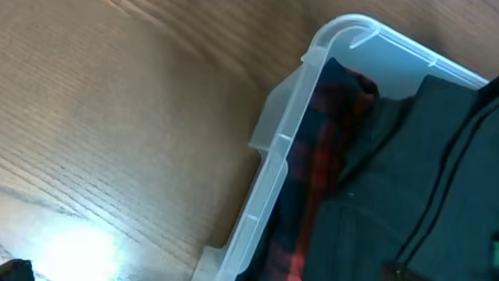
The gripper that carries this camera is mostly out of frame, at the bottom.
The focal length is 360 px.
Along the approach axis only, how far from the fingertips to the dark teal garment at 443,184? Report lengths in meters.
around 0.111 m
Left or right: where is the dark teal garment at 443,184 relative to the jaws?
right
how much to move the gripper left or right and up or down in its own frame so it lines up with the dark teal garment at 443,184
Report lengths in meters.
0.147 m right / 0.037 m down
